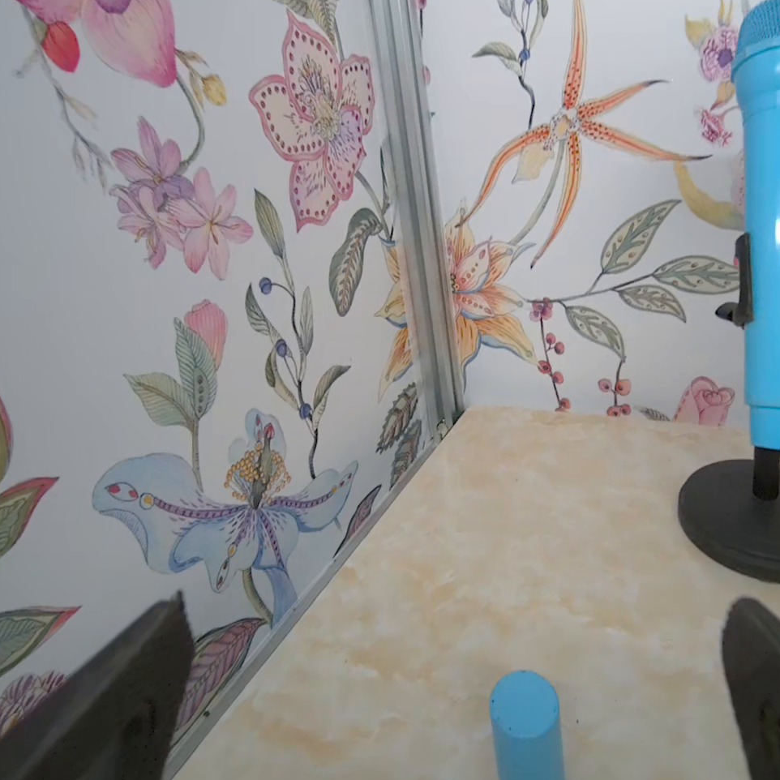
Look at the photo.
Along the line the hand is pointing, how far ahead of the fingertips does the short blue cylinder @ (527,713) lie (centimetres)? 7.0 cm.
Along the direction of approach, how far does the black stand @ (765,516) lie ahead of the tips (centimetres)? 21.1 cm.
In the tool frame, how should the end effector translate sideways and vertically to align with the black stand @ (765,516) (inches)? Right: 8.2 in / down: 7.4 in.
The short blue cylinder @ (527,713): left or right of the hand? Right.
